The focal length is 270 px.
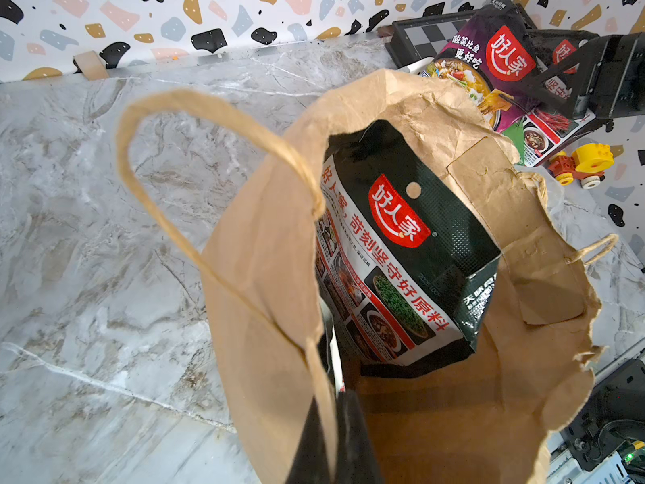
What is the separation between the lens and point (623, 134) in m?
0.515

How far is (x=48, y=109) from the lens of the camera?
0.422 m

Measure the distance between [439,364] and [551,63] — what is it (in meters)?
0.413

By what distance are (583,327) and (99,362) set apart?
0.480 m

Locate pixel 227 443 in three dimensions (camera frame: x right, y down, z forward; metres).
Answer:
(-0.111, 0.221, 0.317)

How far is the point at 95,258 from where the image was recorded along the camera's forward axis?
1.193ft

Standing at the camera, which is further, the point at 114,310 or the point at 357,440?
the point at 114,310

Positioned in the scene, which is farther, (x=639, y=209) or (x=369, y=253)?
(x=639, y=209)

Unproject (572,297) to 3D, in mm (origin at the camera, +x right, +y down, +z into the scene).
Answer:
(192, 40, 195)

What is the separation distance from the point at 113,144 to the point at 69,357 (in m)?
0.274

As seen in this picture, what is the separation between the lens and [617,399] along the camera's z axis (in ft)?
1.208

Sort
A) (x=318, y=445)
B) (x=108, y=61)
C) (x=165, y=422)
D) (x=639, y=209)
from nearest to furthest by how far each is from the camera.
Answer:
(x=318, y=445), (x=165, y=422), (x=108, y=61), (x=639, y=209)

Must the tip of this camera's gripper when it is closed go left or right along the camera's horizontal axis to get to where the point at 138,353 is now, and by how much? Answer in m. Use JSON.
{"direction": "left", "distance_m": 0.227}

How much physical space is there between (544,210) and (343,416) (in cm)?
22.0

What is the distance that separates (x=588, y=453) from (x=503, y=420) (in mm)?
346

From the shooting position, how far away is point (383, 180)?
17.3cm

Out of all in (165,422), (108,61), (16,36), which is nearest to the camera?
(165,422)

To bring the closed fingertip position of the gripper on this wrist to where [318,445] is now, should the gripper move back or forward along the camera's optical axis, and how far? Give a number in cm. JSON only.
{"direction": "back", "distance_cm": 2.7}

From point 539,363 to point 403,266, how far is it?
0.132 meters

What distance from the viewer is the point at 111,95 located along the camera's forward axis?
17.45 inches

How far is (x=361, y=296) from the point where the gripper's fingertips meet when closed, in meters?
0.112

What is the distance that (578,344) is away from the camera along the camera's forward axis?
0.184 meters

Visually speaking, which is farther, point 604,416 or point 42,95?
point 42,95

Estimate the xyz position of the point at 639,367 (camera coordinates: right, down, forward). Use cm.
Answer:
(50.5, 18.6, 39.5)

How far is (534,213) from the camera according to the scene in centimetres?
20.8

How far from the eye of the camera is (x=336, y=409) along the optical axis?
78mm

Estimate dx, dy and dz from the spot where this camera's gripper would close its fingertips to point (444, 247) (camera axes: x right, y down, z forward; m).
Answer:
(0.069, -0.051, 0.068)
